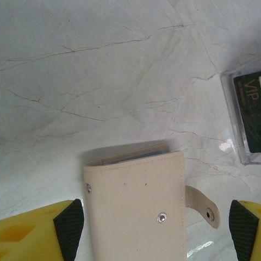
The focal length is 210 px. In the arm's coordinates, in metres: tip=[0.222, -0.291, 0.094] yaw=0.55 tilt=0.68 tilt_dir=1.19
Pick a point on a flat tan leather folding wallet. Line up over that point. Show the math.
Flat tan leather folding wallet: pixel (136, 209)
Spot straight below the gripper: (107, 178)
Gap right in the image ≈ 0.022 m
Gap up in the image ≈ -0.027 m
Image right, in the arm's axes = (cos(yaw), sin(yaw)) = (cos(0.55), sin(0.55)) = (0.853, 0.523)
Image up, in the arm's axes = (-sin(yaw), cos(yaw)) = (-0.523, 0.853)
Move = gap right × image right + gap up × image up = 0.022 × (0.853, 0.523) + (-0.027) × (-0.523, 0.853) = (0.033, -0.012) m
New position = tip + move = (0.222, -0.291) + (0.033, -0.012) = (0.255, -0.303) m
Distance to move = √(0.033² + (-0.012)²) = 0.035 m
Already lined up (within 0.02 m)? 0.035 ≥ 0.02, so no
